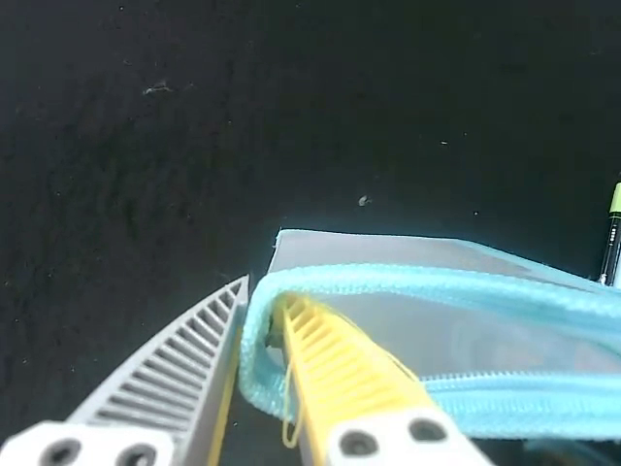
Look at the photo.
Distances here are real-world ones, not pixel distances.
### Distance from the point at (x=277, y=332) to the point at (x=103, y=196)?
206mm

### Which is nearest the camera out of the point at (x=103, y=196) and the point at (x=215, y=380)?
the point at (x=215, y=380)

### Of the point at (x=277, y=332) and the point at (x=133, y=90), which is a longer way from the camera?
the point at (x=133, y=90)

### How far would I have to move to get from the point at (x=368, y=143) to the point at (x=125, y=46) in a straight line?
178mm

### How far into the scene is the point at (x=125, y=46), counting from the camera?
303mm

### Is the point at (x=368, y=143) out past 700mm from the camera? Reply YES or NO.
NO

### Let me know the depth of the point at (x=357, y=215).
285mm

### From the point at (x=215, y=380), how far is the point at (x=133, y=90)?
253mm

